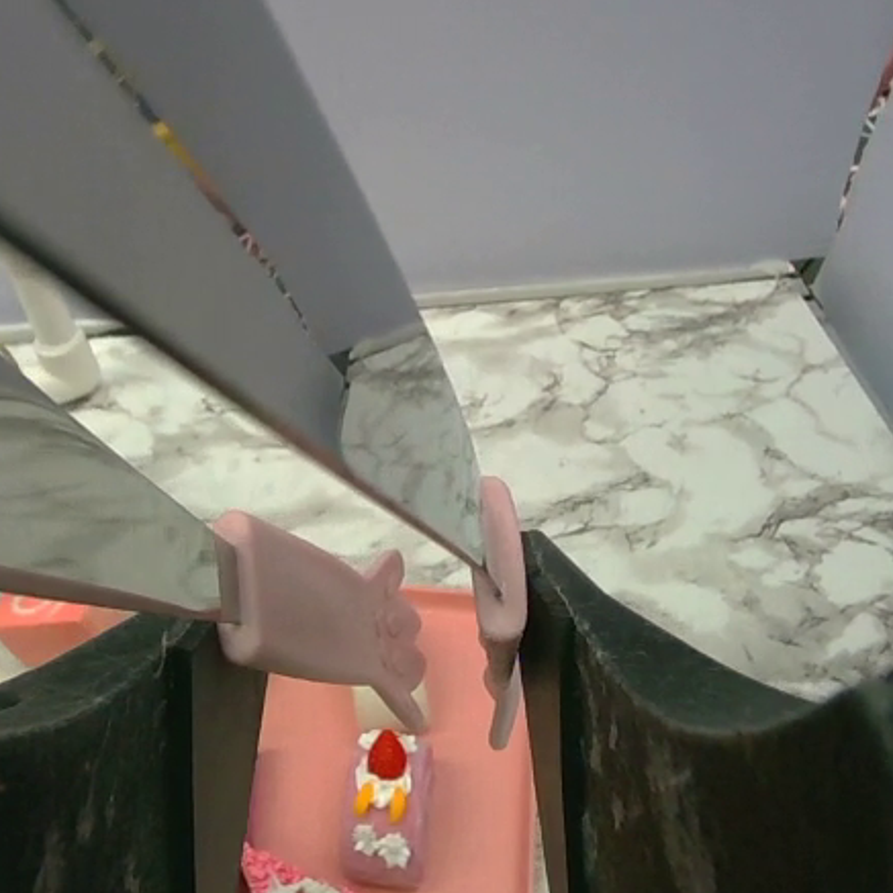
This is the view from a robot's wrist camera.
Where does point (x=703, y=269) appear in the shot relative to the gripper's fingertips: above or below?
Point (x=703, y=269) appears above the gripper's fingertips in the shot.
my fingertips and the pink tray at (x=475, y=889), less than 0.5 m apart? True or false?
True
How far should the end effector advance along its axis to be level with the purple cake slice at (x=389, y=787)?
The purple cake slice at (x=389, y=787) is 0.027 m ahead.
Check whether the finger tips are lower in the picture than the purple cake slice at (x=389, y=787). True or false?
False.
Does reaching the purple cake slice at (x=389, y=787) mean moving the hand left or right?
Left for the purple cake slice at (x=389, y=787).
